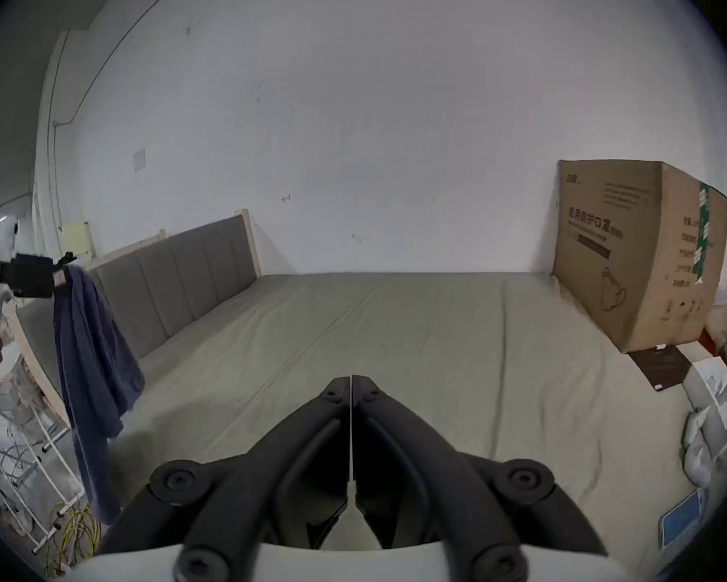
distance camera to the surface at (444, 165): 0.884 meters
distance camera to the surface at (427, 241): 1.035 meters
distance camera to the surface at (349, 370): 0.563 meters
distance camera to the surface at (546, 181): 0.787 meters
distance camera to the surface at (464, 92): 0.723 meters
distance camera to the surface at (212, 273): 0.965 meters
